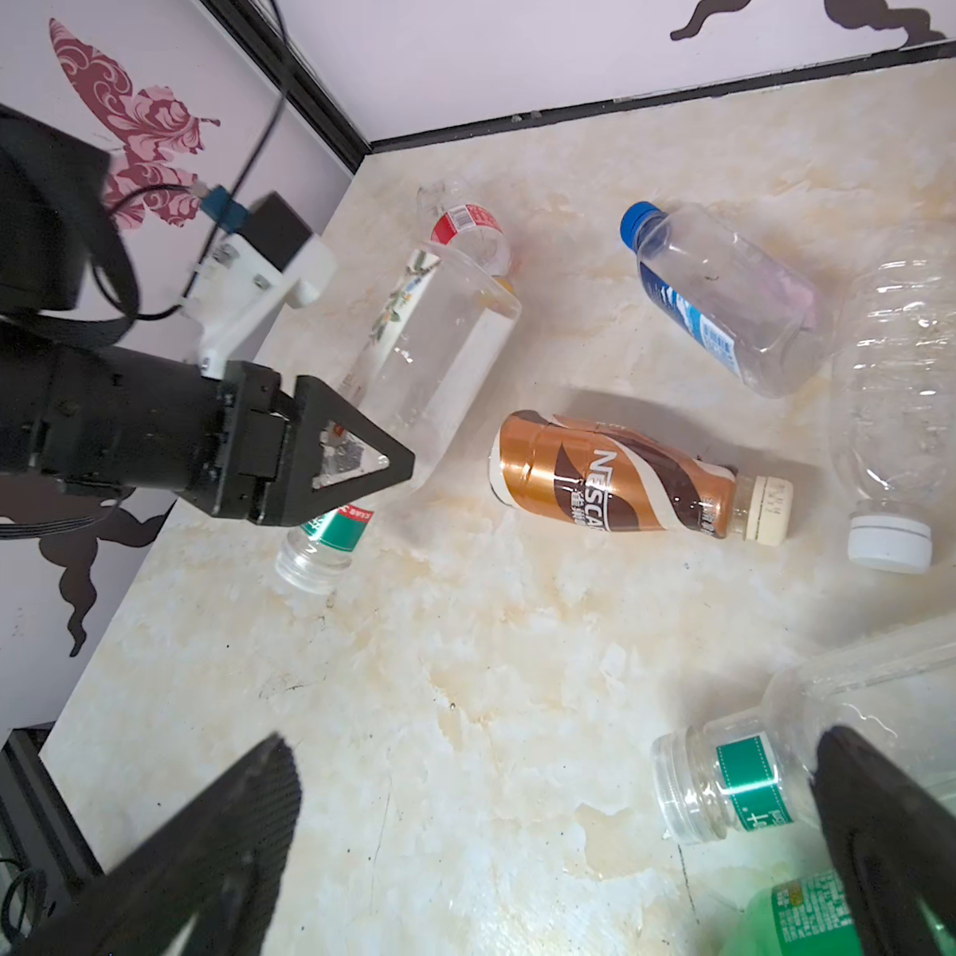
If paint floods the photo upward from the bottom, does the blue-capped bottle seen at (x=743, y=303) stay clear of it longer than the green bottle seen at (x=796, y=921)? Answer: yes
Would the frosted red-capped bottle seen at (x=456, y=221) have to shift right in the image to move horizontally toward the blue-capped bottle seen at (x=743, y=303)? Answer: yes
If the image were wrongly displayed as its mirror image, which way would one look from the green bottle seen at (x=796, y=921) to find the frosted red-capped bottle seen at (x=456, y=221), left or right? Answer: right
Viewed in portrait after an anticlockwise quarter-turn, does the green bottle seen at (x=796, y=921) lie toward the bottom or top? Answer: top
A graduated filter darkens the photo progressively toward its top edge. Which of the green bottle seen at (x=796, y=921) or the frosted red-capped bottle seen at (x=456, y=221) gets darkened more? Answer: the frosted red-capped bottle
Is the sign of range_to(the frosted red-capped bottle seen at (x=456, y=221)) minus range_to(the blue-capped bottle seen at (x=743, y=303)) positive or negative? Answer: positive
